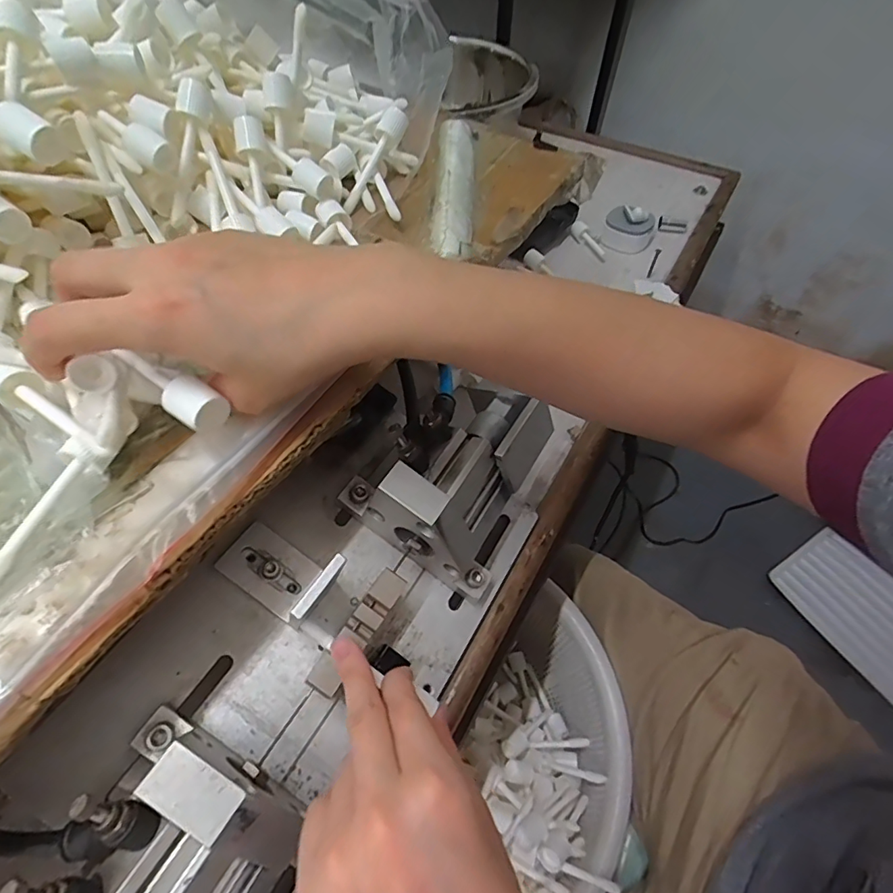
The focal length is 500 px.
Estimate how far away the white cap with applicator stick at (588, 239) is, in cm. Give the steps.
Opposite edges: (574, 222), (601, 260)
Physical size ≈ 5.6 cm
Size in the image = √((601 - 574)² + (260 - 222)²) = 47 px
Distance = focal length · physical size / size in the image = 500 · 5.6 / 47 = 59.6 cm
